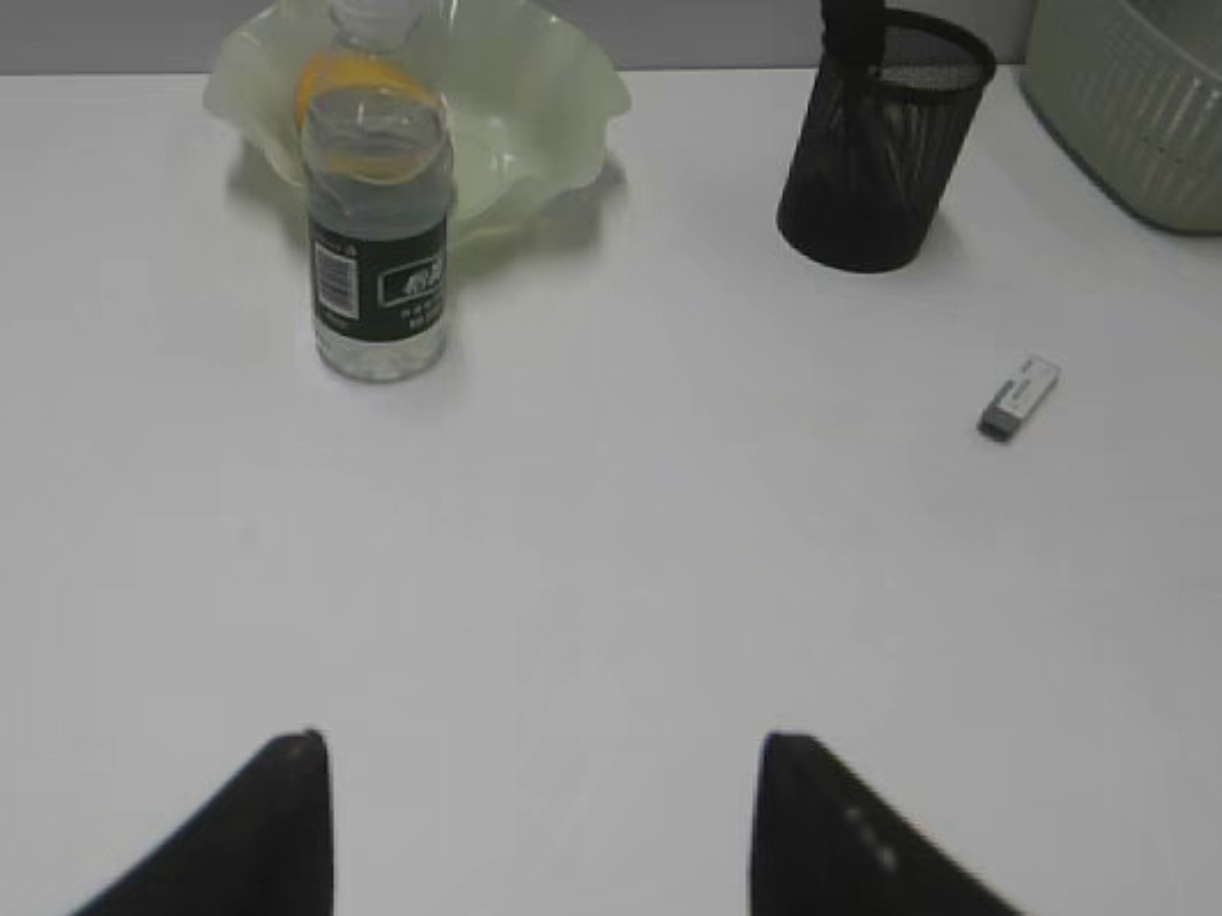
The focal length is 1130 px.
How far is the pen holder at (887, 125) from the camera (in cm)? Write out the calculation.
True size ≈ 7.4 cm
Edge pixels: (808, 110), (950, 170)
Apparent size = √((950 - 808)² + (170 - 110)²) = 154 px
Distance from the camera = focal length × true size / apparent size = 1130 × 7.4 / 154 = 54.3 cm
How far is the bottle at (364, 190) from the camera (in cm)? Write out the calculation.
True size ≈ 5.7 cm
Edge pixels: (309, 195), (451, 183)
Apparent size = √((451 - 309)² + (195 - 183)²) = 143 px
Distance from the camera = focal length × true size / apparent size = 1130 × 5.7 / 143 = 45.0 cm
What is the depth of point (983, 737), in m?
0.405
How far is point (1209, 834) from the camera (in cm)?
38.6
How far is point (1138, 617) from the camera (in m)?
0.447
